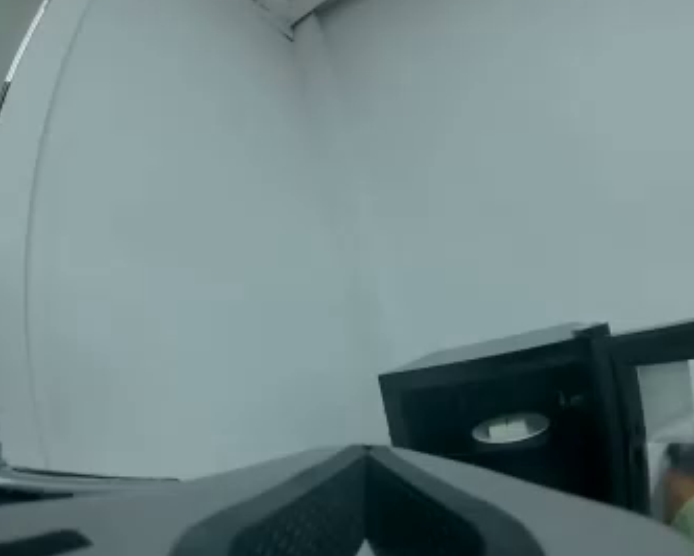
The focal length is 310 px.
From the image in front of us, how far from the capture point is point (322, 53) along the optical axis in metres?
1.30

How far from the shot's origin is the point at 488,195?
35.49 inches

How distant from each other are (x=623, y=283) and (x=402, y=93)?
990 mm

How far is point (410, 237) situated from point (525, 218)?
366mm

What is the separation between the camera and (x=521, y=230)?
0.84 metres

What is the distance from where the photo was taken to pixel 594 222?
73.2 cm

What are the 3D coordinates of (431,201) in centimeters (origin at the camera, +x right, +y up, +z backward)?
(27.4, 25.2, -99.8)

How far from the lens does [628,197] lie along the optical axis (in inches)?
26.92

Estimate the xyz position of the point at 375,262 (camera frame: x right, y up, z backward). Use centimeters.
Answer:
(9.6, 5.4, -107.8)

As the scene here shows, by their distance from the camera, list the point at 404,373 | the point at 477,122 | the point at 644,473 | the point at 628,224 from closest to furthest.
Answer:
the point at 644,473
the point at 404,373
the point at 628,224
the point at 477,122

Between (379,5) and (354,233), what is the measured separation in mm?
1104

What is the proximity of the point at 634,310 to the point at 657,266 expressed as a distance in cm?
14.0

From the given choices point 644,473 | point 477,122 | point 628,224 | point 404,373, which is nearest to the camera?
point 644,473

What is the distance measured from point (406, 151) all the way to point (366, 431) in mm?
974

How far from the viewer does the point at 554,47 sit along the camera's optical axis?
0.81m

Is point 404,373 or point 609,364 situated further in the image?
point 404,373

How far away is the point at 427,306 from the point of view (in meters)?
0.97

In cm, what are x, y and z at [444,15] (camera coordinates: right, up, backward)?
(36.5, 106.1, -103.6)

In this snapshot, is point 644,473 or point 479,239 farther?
point 479,239

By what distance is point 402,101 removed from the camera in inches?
43.03

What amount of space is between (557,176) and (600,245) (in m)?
0.24

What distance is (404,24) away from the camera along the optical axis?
1127 millimetres

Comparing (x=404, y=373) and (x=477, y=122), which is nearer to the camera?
(x=404, y=373)
